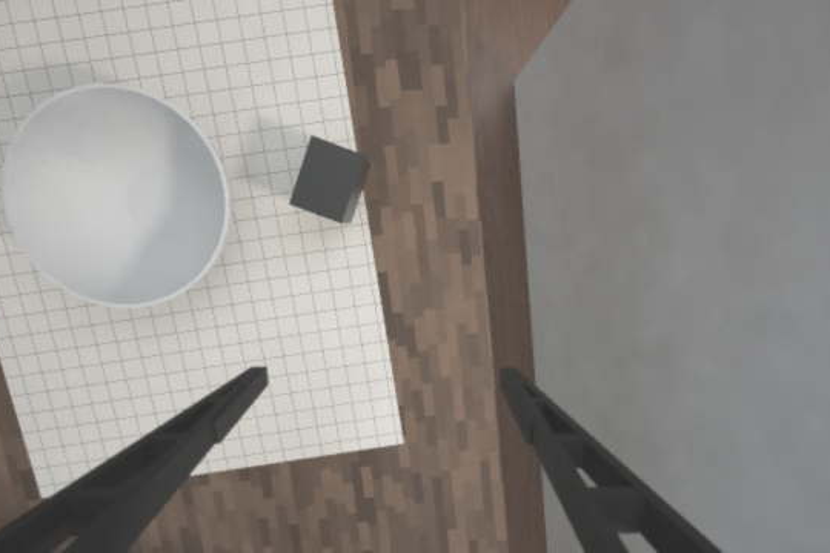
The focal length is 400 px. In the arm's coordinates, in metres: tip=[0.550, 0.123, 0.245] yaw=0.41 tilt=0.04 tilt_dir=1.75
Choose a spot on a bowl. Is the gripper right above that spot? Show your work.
Bowl: at (117, 195)
Going straight down, the gripper lands at: (400, 281)
Error right in the image ≈ -0.248 m
Error up in the image ≈ 0.074 m
Image right, in the arm's axes = (cos(yaw), sin(yaw)) = (cos(0.41), sin(0.41)) = (0.917, 0.399)
Image up, in the arm's axes = (-sin(yaw), cos(yaw)) = (-0.399, 0.917)
Move = error right * image right + error up * image up = -0.248 * (0.917, 0.399) + 0.074 * (-0.399, 0.917) = (-0.257, -0.031) m
Goal = tip + move = (0.550, 0.123) + (-0.257, -0.031) = (0.293, 0.092) m
Length of the move = sqrt((-0.257)^2 + (-0.031)^2) = 0.259 m
Lined up (within 0.02 m)? 0.259 >= 0.02, so no
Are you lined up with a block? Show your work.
Block: at (331, 180)
Going straight down, the gripper lands at: (400, 281)
Error right in the image ≈ -0.052 m
Error up in the image ≈ 0.085 m
Image right, in the arm's axes = (cos(yaw), sin(yaw)) = (cos(0.41), sin(0.41)) = (0.917, 0.399)
Image up, in the arm's axes = (-sin(yaw), cos(yaw)) = (-0.399, 0.917)
Move = error right * image right + error up * image up = -0.052 * (0.917, 0.399) + 0.085 * (-0.399, 0.917) = (-0.082, 0.057) m
Goal = tip + move = (0.550, 0.123) + (-0.082, 0.057) = (0.468, 0.180) m
Length of the move = sqrt((-0.082)^2 + 0.057^2) = 0.100 m
Lined up (within 0.02 m)? 0.100 >= 0.02, so no
